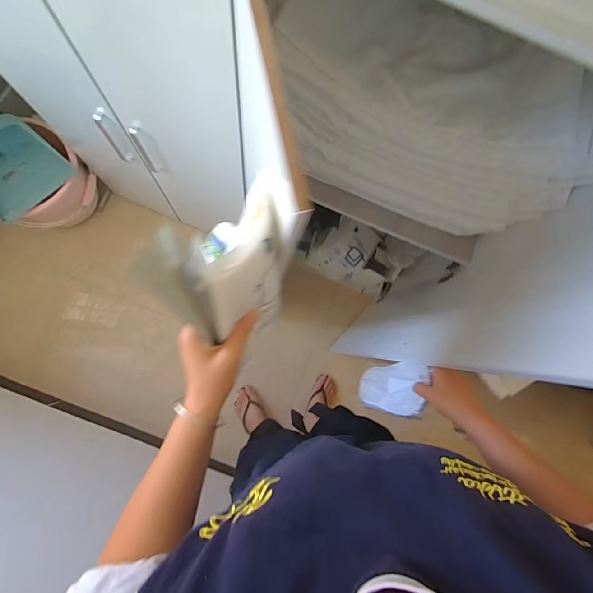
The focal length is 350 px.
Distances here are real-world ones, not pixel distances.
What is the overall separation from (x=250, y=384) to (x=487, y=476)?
4.055ft

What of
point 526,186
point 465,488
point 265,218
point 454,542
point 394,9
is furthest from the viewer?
point 526,186

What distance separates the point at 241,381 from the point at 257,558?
1237mm

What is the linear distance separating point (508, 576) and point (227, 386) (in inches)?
11.25

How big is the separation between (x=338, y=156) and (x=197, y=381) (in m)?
0.55

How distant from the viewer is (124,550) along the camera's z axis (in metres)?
0.36

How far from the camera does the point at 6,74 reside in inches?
31.41

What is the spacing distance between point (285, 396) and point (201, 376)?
113.4 centimetres

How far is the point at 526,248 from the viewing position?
723 mm

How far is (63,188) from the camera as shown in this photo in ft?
3.80

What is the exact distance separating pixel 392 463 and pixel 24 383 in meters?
1.51

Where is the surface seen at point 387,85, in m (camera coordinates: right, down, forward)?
(0.156, -0.363, 0.572)

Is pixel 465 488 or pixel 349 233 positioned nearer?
pixel 465 488

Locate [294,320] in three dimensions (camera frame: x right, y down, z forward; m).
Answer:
(-0.011, 0.096, 1.492)

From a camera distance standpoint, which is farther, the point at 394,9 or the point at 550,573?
the point at 394,9

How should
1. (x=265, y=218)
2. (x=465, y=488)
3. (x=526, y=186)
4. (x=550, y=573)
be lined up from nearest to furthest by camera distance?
(x=550, y=573) < (x=465, y=488) < (x=265, y=218) < (x=526, y=186)

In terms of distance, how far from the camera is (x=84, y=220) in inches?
52.58

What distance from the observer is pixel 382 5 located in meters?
0.57

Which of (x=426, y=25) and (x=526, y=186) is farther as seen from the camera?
(x=526, y=186)

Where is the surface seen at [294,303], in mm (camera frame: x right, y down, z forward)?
(-7, 24, 1487)

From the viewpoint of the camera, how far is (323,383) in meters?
1.45

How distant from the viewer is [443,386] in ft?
1.96

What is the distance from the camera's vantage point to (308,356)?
4.899 ft
